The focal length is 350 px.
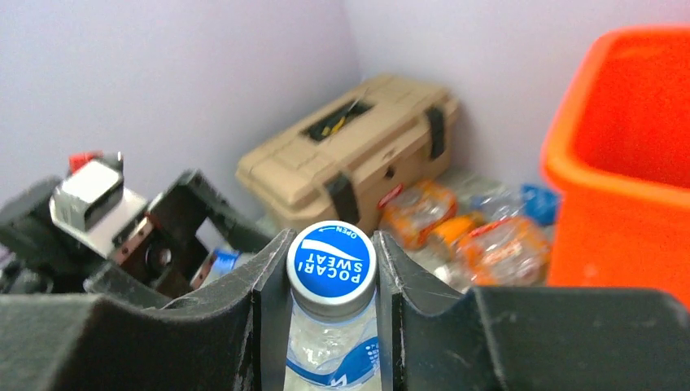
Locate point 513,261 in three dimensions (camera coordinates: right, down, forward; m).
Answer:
(0.273, 0.114, 0.590)

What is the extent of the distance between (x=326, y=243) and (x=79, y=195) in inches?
9.10

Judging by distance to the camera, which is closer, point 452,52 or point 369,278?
point 369,278

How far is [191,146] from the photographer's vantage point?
734mm

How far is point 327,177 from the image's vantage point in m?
0.604

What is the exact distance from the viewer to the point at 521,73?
2.078 ft

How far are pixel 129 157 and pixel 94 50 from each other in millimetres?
189

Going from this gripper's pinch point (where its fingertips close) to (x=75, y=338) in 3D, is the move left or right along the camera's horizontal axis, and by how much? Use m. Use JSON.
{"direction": "left", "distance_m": 0.019}

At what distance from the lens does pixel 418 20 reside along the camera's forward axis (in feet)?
2.411

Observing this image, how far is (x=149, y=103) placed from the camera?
65.3 centimetres

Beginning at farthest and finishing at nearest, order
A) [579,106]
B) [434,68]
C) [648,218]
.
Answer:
[434,68] > [579,106] > [648,218]

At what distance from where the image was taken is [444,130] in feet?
2.411

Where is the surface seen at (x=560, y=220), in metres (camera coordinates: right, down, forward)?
(0.188, 0.024, 0.316)

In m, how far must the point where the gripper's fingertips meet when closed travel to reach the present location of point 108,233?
0.229

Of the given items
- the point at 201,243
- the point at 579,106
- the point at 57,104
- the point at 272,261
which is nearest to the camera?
the point at 272,261

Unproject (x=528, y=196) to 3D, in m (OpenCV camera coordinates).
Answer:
(0.350, 0.005, 0.694)

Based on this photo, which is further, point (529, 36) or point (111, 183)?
point (529, 36)

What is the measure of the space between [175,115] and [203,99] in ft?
0.210

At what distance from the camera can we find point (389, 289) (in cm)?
8.9

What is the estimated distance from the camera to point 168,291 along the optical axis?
313mm

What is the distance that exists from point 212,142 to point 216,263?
1.521 feet

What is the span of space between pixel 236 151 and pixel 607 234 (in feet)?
2.350

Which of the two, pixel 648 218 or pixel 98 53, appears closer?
pixel 648 218

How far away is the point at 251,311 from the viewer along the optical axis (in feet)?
0.251

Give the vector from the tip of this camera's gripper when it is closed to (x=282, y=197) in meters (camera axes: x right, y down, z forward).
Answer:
(-0.110, -0.013, 0.445)

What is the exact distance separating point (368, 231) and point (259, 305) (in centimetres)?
67.0

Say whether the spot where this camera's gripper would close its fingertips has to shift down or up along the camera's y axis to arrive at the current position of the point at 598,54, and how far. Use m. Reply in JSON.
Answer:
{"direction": "up", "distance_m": 0.172}
